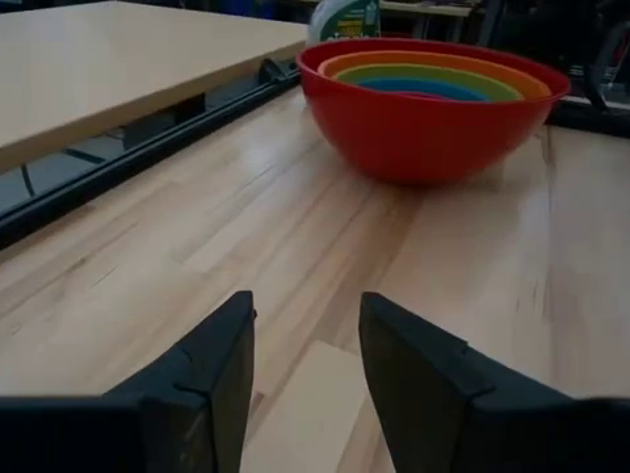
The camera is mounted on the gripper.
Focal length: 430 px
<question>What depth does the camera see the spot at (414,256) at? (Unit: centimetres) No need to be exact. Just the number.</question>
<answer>35</answer>
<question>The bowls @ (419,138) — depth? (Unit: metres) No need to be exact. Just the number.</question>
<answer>0.37</answer>
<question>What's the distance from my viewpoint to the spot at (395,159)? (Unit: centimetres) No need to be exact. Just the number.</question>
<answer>39</answer>
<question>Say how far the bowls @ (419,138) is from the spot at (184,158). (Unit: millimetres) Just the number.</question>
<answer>255</answer>
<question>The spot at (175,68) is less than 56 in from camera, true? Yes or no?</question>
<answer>Yes.</answer>
